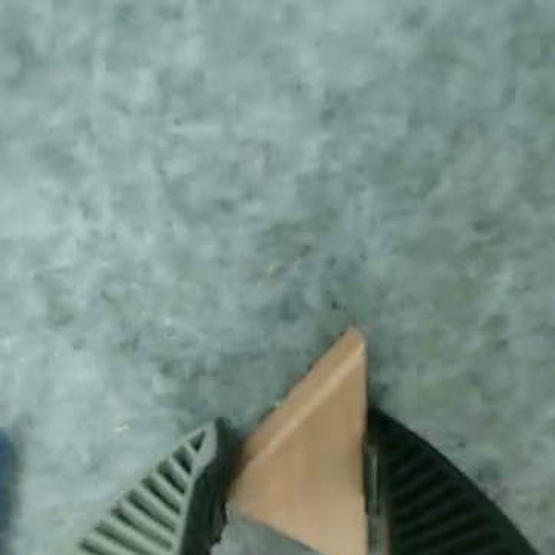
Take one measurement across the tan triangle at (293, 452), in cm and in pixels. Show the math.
Actual size ~ 1.9 cm
Opposite edges: (242, 453), (363, 452)
Size in pixels = sqrt((363 - 242)**2 + (453 - 452)**2) = 121 px
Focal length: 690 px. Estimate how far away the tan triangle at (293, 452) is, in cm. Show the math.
Depth = focal length * actual size / size in pixels = 690 * 1.9 / 121 = 10.8 cm
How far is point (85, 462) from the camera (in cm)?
11.4
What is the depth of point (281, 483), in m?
0.111
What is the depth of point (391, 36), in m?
0.089
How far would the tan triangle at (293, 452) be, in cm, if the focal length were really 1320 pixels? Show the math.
Depth = focal length * actual size / size in pixels = 1320 * 1.9 / 121 = 20.7 cm
